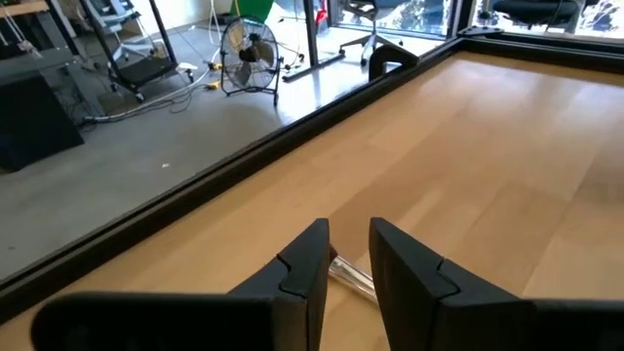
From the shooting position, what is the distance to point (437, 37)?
3.045 metres

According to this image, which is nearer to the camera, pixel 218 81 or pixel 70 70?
pixel 70 70

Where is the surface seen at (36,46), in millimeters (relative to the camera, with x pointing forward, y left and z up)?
(2124, 1890, 900)

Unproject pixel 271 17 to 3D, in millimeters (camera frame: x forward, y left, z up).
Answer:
(3655, 506, 1882)

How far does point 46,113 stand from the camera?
204.2 centimetres

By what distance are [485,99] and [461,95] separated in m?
0.030

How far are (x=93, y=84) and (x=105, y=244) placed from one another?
3207mm

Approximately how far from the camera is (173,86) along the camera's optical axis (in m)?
2.923

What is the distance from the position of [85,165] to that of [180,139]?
0.609 meters

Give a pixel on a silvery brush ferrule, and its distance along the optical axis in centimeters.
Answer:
[353,278], 21.7 centimeters

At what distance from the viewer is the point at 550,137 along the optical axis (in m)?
0.326

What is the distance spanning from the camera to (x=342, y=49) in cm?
320.2

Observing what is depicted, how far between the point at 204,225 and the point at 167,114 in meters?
2.545

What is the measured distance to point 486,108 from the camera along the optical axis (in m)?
0.387

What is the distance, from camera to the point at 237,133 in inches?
84.87

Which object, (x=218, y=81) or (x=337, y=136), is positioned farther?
(x=218, y=81)

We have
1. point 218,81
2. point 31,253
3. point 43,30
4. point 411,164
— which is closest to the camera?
point 411,164

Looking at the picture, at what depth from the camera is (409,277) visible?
2.56 inches
